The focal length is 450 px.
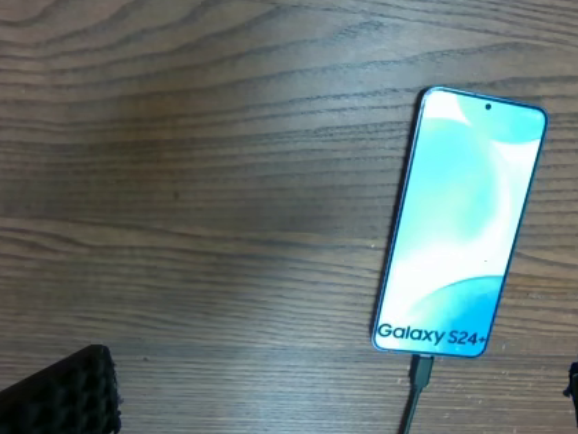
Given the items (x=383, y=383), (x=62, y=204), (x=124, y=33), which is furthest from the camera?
(x=383, y=383)

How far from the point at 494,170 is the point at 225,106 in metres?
0.153

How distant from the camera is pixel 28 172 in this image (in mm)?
245

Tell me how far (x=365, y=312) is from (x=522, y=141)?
13.5 centimetres

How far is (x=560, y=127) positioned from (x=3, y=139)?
0.304 m

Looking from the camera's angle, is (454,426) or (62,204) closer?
(62,204)

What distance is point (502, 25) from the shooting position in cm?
23.1

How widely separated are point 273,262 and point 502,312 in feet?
0.495

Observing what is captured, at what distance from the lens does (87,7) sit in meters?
0.226

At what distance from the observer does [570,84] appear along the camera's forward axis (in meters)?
0.240

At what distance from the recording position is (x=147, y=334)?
0.886 ft

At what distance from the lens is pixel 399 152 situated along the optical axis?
247mm

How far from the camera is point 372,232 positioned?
259 millimetres

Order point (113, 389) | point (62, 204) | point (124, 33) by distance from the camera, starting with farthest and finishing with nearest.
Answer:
point (62, 204)
point (124, 33)
point (113, 389)

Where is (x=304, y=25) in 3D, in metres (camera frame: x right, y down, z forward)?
(0.009, -0.099, 0.229)

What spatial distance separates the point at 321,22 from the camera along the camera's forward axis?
229mm

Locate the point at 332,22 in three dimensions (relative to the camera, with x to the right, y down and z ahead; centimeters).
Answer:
(2.3, -10.1, 22.9)

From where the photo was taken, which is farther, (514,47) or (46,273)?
(46,273)

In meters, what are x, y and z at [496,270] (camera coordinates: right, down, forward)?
(0.125, 0.032, 0.258)

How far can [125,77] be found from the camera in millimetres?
234

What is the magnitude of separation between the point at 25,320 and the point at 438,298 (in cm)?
23.7

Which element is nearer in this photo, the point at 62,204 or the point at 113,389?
the point at 113,389

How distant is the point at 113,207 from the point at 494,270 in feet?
0.724
